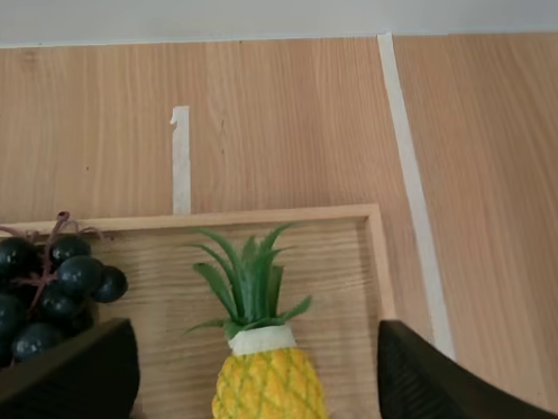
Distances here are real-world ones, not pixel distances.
(1) Give an estimate of the distance between pixel (106, 121) and pixel (247, 393). Reply in plain English.
Solution: Best guess: 8.7 inches.
(2) Tell me by how much pixel (106, 121) is farther from the camera than pixel (348, 382). Reply in plain English.
Solution: It's 2.6 inches deeper.
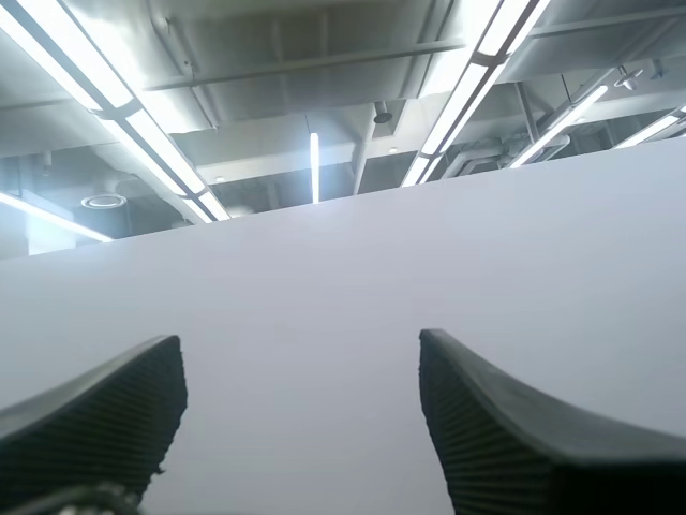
(3) Give an estimate of the distance between pixel (118, 114) and pixel (220, 302). Reply in plain English.
Solution: Best guess: 52.0 inches.
(4) Tell me by how much pixel (641, 46) is farther from the camera than pixel (560, 340). Reply in plain English.
Solution: It's 65.8 inches deeper.
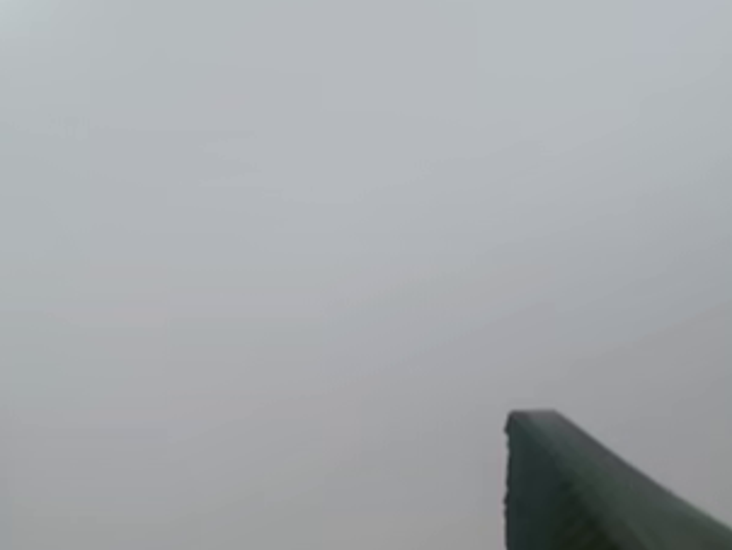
(5) Give an estimate of the distance between pixel (551, 321) and pixel (6, 39). Reply in plain English.
Solution: Best guess: 16.6 inches.
(6) Tell me by how much pixel (119, 37) is farther from the camera than pixel (631, 291). Reply in plain English.
Solution: It's 4.5 inches deeper.
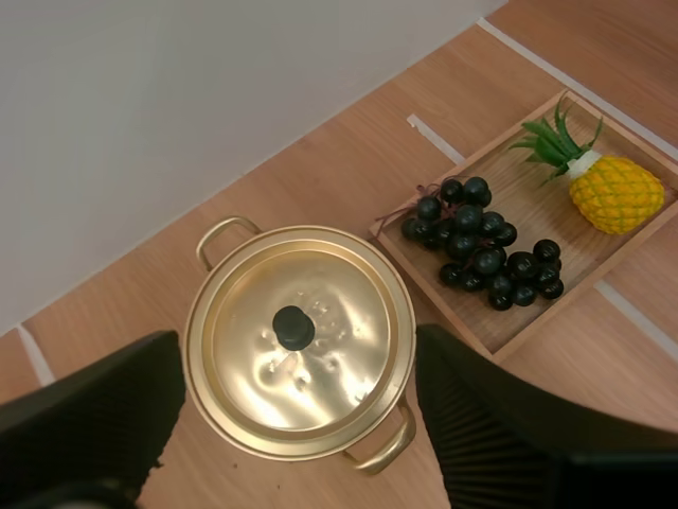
(7) Give an estimate of the distance between pixel (143, 365) and pixel (336, 237). Reply in plain English.
Solution: Best guess: 9.2 inches.
(8) Tell me by how much pixel (224, 91) is farther from the camera than pixel (143, 365). Reply in plain English.
Solution: It's 10.3 inches deeper.
